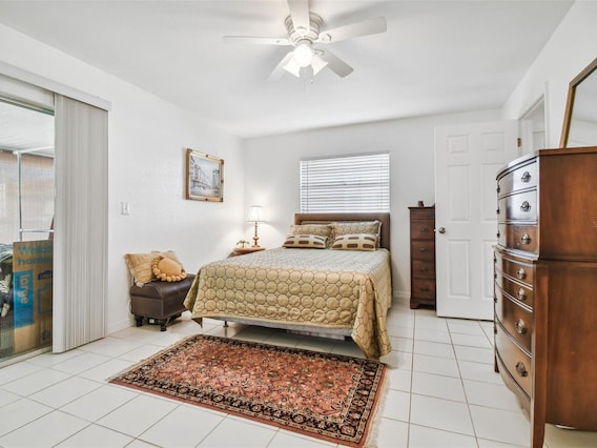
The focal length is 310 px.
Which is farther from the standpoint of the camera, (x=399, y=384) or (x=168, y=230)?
(x=168, y=230)

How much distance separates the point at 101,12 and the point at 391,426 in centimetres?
304

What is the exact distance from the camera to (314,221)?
15.2 feet

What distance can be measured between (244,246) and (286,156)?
1621 mm

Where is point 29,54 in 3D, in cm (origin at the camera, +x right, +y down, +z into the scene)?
(-203, -128, 230)

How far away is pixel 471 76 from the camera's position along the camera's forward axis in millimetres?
2987

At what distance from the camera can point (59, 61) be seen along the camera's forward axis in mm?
2494

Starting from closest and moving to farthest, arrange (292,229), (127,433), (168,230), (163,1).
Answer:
(127,433), (163,1), (168,230), (292,229)

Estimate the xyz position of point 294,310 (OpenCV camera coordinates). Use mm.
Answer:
(-30, 672, 2392)

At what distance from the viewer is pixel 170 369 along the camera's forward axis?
212cm

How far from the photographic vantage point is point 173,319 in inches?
128

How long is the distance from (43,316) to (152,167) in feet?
5.58

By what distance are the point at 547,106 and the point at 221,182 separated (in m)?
3.75

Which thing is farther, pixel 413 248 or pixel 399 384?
pixel 413 248

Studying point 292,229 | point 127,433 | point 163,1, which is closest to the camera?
point 127,433

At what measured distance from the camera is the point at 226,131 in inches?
186

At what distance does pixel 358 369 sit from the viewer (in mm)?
2133

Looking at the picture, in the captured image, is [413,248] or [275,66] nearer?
[275,66]

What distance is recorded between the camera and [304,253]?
11.5ft

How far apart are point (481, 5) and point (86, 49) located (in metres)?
2.94

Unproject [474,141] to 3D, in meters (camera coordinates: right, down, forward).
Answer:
(1.86, -0.88, 3.30)

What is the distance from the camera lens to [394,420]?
1598 mm

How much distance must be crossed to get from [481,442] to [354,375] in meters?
0.77
